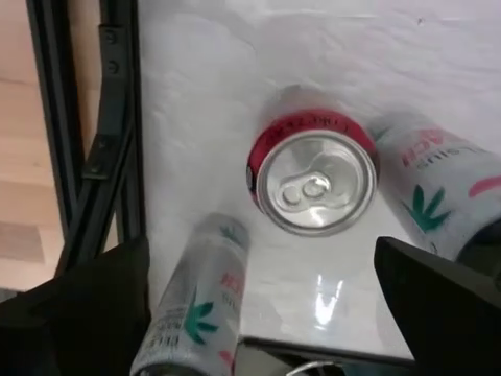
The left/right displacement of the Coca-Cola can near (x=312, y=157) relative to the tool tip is 1.0 in to the right.
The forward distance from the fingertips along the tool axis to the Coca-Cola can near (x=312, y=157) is 1.8 in.
